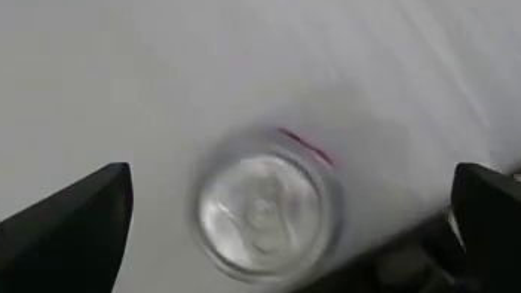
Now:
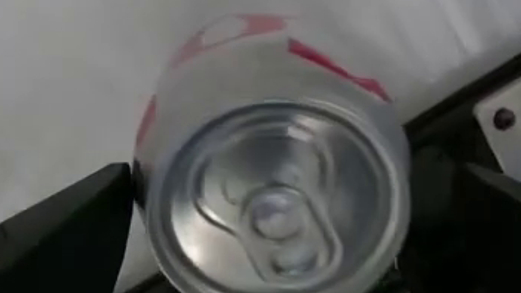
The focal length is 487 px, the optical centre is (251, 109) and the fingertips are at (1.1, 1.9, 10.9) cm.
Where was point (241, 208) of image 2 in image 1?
[243, 209]
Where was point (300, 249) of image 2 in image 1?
[272, 239]
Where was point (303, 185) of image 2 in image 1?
[283, 200]
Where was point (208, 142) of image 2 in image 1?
[231, 173]
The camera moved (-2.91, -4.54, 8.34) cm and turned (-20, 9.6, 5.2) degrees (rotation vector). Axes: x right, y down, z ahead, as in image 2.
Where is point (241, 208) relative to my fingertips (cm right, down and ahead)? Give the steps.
Match in image 1: (243, 209)
Lens distortion: small
With the camera's turn undone = (243, 209) rotated by (20, -9.6, -5.2) degrees = (162, 41)
Disparity in y = 41 − 208 = -167 px
Pixels from centre = 41 − 109 = -68 px
Depth = (focal length × move down − pixels from centre × move ahead) / disparity = (487 × (-4.54) − (-68) × 8.34) / (-167) = (-2210.98 − (-567.12)) / (-167) = -1643.86 / (-167) = 9.8 cm
Right of the camera = (x − centre x) × depth / focal length = (241 − 251) × 9.8 / 487 = -0.2 cm
Down from the camera = (y − centre y) × depth / focal length = (208 − 109) × 9.8 / 487 = 2.0 cm
From the fingertips = (right, down, depth) − fingertips = (-0.2, 2.0, 9.8) − (1.1, 1.9, 10.9) = (-1.3, 0.1, -1.1) cm
If I closed now, would that point be between the fingertips? yes
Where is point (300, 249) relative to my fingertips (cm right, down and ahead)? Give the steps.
Match in image 1: (272, 239)
Lens distortion: small
With the camera's turn undone = (272, 239) rotated by (20, -9.6, -5.2) degrees = (194, 67)
Disparity in y = 67 − 249 = -182 px
Pixels from centre = 67 − 109 = -42 px
Depth = (focal length × move down − pixels from centre × move ahead) / disparity = (487 × (-4.54) − (-42) × 8.34) / (-182) = (-2210.98 − (-350.28)) / (-182) = -1860.7 / (-182) = 10.2 cm
Right of the camera = (x − centre x) × depth / focal length = (300 − 251) × 10.2 / 487 = 1.0 cm
Down from the camera = (y − centre y) × depth / focal length = (249 − 109) × 10.2 / 487 = 2.9 cm
From the fingertips = (right, down, depth) − fingertips = (1.0, 2.9, 10.2) − (1.1, 1.9, 10.9) = (-0.1, 1.0, -0.7) cm
If I closed now, would that point be between the fingertips? yes
